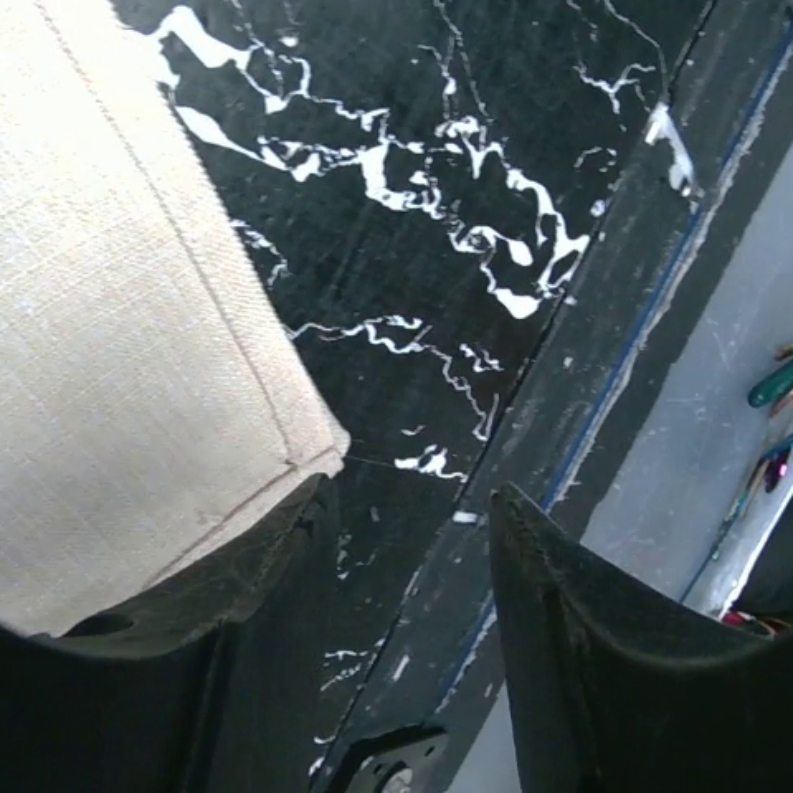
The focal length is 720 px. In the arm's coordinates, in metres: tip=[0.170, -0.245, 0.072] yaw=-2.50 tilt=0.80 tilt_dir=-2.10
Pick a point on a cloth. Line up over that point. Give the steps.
Cloth: pixel (33, 417)
Going straight down, the gripper lands at: (283, 398)
Offset right in the picture ≈ -0.054 m
Offset up in the picture ≈ 0.018 m (measured parallel to the ground, though from here the point appears below the landing spot)
Picture right, in the arm's axes = (cos(yaw), sin(yaw)) = (cos(-2.50), sin(-2.50)) = (-0.801, -0.598)
Picture up, in the arm's axes = (-sin(yaw), cos(yaw)) = (0.598, -0.801)
Move = offset right * picture right + offset up * picture up = -0.054 * (-0.801, -0.598) + 0.018 * (0.598, -0.801) = (0.054, 0.018) m
New position = tip + move = (0.170, -0.245) + (0.054, 0.018) = (0.224, -0.227) m
Length of the move = sqrt(0.054^2 + 0.018^2) = 0.057 m
Lined up to begin with (within 0.02 m)? 0.057 >= 0.02, so no
